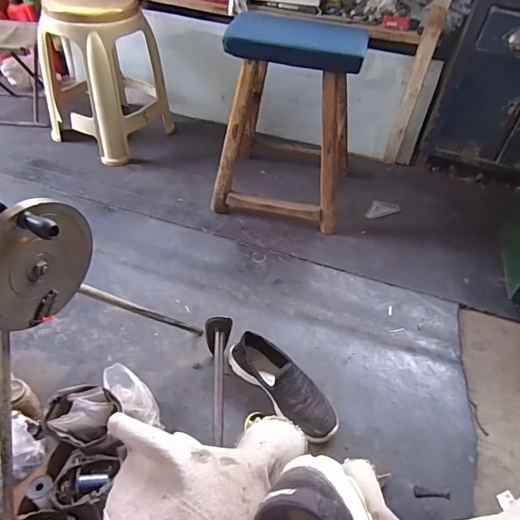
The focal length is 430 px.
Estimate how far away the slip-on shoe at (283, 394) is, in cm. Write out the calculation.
Edges: (238, 342), (333, 435)
Actual span across the view ≈ 27.6 cm
Span in pixels = √((333 − 238)² + (435 − 342)²) = 133 px
Distance = focal length × actual span / span in pixels = 430 × 27.6 / 133 = 89.2 cm
